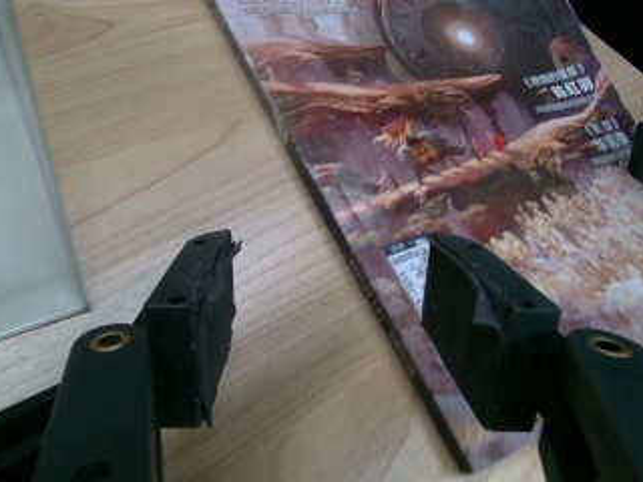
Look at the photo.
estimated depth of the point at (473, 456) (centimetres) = 12.1
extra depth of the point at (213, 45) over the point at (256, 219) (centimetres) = 3.6
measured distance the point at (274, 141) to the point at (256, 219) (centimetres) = 3.5
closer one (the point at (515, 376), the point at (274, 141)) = point at (515, 376)
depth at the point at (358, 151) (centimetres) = 16.7
